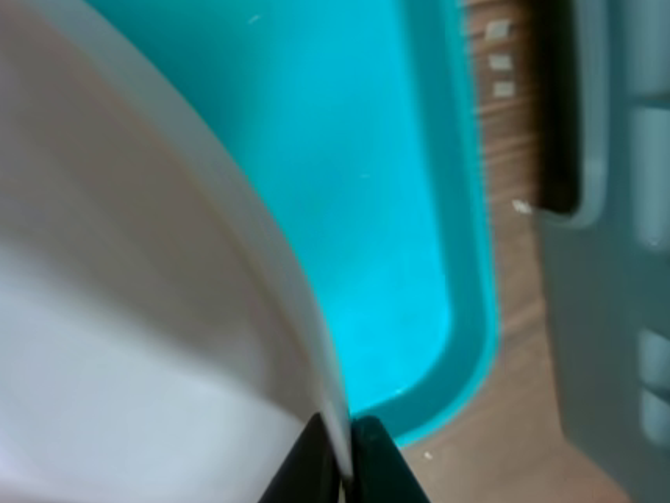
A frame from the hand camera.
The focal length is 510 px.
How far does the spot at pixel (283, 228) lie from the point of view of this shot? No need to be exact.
185mm

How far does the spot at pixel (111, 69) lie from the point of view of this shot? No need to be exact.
142mm

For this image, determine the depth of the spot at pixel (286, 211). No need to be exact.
183mm

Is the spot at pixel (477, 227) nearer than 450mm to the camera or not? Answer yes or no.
Yes

